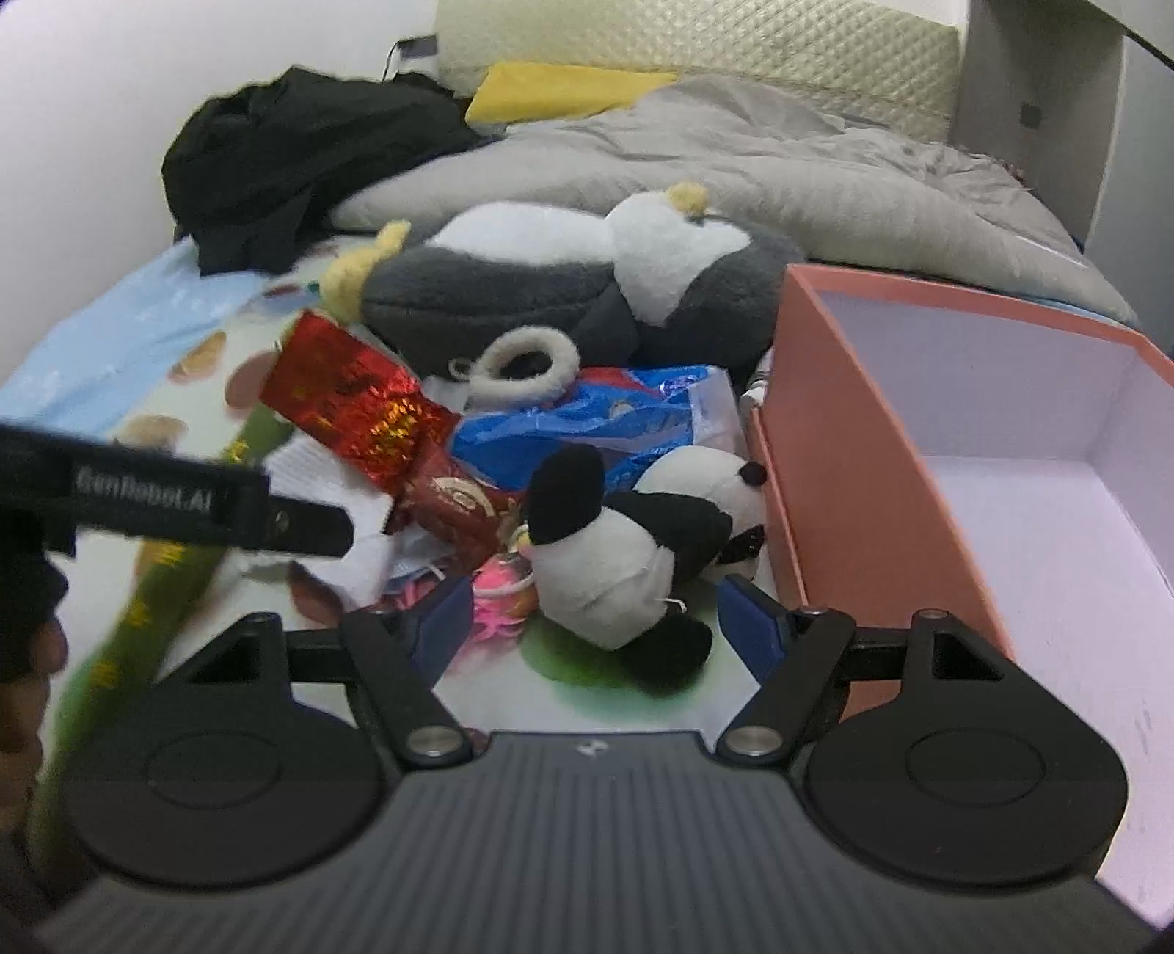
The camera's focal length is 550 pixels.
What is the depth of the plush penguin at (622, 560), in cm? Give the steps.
Actual size ~ 6.2 cm
Edge pixels: (586, 640), (653, 493)
Size in the image = sqrt((653 - 586)**2 + (640 - 493)**2) = 162 px
Depth = focal length * actual size / size in the image = 550 * 6.2 / 162 = 21.0 cm
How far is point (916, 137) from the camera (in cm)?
139.4
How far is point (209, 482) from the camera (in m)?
0.112
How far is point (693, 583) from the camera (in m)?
0.231
